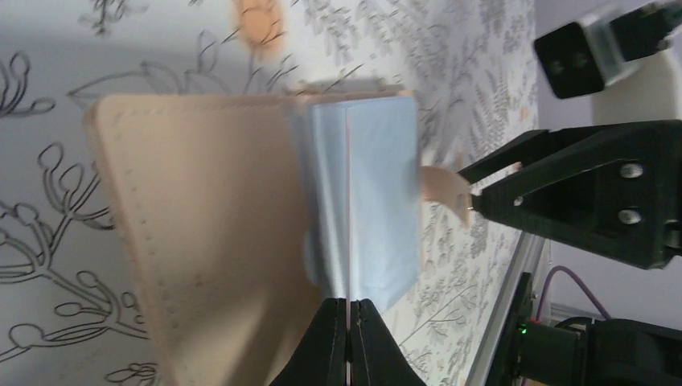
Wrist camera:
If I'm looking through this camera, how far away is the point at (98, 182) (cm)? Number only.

7.7

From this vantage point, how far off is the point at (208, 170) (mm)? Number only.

75

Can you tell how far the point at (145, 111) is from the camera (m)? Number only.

0.062

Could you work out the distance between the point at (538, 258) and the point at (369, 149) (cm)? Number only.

52.6

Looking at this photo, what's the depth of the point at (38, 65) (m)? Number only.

0.068

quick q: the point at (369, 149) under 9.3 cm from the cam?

No.

